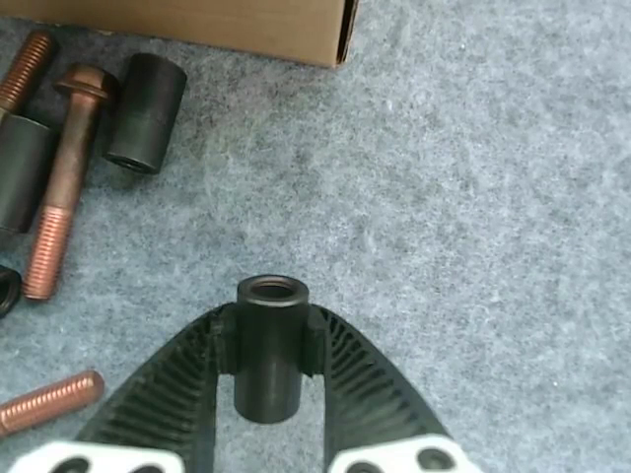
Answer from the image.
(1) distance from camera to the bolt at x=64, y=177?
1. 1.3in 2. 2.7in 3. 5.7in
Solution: 3
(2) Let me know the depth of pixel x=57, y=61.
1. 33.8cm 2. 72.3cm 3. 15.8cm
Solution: 3
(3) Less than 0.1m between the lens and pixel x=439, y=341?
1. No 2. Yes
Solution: 1
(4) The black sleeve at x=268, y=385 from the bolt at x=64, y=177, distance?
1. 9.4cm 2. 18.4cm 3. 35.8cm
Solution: 1
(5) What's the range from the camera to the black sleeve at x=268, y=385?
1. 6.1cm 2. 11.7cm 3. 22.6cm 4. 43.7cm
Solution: 2
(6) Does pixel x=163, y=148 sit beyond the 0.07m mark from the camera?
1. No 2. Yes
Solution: 2
